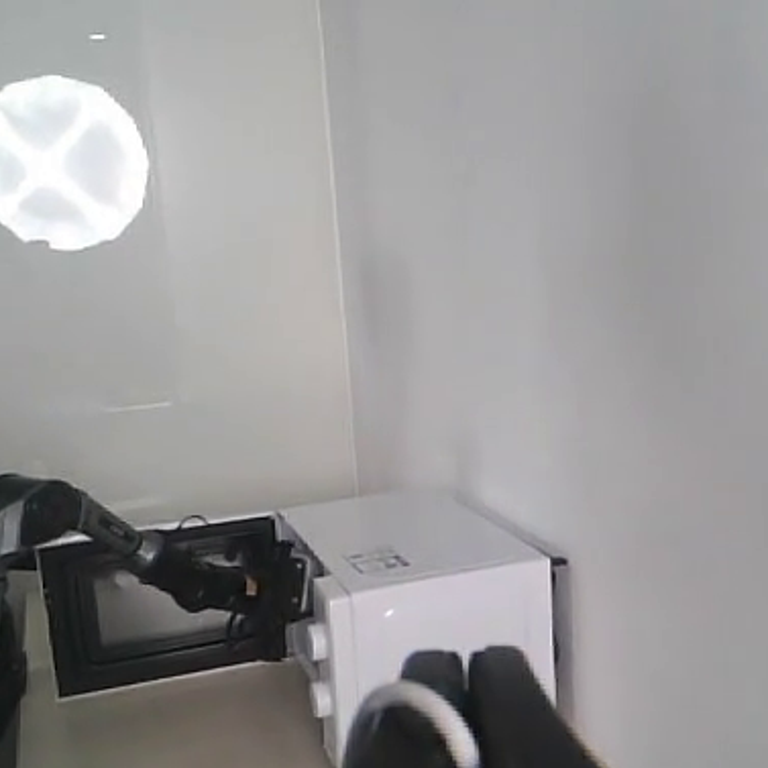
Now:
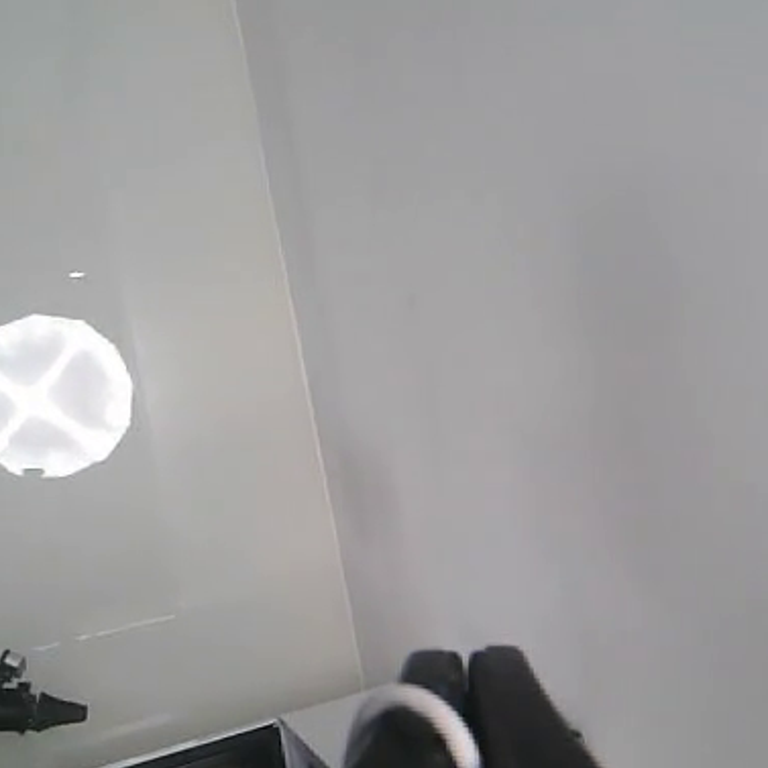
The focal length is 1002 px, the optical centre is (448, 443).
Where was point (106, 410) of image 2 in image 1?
[120, 188]
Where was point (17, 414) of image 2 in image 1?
[28, 179]
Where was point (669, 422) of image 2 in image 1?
[704, 258]
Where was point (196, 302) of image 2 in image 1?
[221, 81]
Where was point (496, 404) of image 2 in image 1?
[525, 223]
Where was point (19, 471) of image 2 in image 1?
[26, 240]
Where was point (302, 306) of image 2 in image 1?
[331, 99]
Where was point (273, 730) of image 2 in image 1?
[269, 521]
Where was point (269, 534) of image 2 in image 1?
[276, 334]
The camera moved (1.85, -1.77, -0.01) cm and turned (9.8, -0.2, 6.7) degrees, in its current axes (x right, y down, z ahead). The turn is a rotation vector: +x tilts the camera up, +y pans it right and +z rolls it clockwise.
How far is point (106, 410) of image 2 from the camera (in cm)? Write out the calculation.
In image 1: (120, 188)
Lens distortion: small
Corrected for the turn = (120, 188) rotated by (-9.8, 0.2, -6.7) degrees = (115, 403)
Disparity in x = 115 − 106 = 9 px, too small to triangulate
Depth ≈ 200.4 cm
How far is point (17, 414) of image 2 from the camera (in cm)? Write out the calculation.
In image 1: (28, 179)
Lens distortion: small
Corrected for the turn = (28, 179) rotated by (-9.8, 0.2, -6.7) degrees = (25, 405)
Disparity in y = 405 − 414 = -9 px, too small to triangulate
Depth ≈ 194.4 cm
